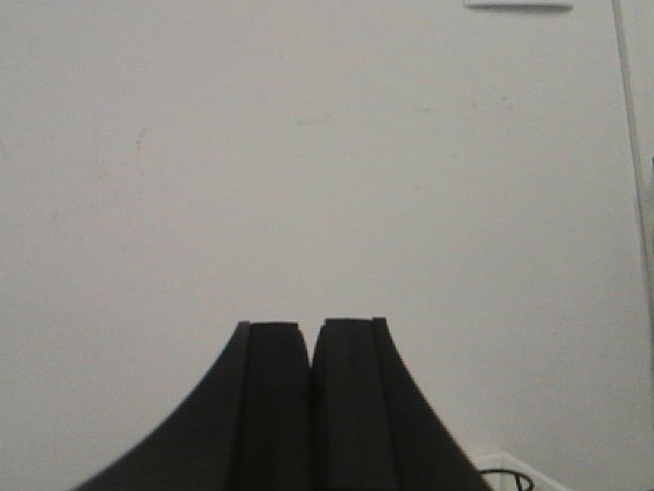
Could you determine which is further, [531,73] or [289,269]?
[531,73]

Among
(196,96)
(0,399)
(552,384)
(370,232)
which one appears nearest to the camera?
(0,399)

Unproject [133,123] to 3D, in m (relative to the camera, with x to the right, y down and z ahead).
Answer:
(-0.261, -0.165, 0.765)

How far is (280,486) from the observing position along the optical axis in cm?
7.5

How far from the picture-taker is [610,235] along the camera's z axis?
972 millimetres

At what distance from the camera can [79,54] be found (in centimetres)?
74.9

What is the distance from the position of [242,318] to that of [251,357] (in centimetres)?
68.7

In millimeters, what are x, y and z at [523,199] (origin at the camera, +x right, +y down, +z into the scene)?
(314, -74, 927)

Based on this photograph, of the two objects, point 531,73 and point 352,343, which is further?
point 531,73

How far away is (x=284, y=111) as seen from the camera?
82.2cm

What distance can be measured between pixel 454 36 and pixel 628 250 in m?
0.46

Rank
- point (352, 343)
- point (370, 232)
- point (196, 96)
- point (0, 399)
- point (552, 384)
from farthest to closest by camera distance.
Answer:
1. point (552, 384)
2. point (370, 232)
3. point (196, 96)
4. point (0, 399)
5. point (352, 343)

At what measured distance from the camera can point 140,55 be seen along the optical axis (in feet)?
2.53

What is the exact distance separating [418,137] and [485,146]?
11.4 centimetres

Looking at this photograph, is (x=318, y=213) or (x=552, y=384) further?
(x=552, y=384)

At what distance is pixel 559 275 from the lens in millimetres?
940

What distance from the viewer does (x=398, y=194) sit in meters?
0.87

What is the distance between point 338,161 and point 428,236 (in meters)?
0.18

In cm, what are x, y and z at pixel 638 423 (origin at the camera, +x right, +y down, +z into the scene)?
(50.6, 28.9, 97.4)

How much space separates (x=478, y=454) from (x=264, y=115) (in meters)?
0.59

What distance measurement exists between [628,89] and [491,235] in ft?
1.23

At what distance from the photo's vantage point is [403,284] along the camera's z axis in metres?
0.86

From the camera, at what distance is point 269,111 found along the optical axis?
2.677ft
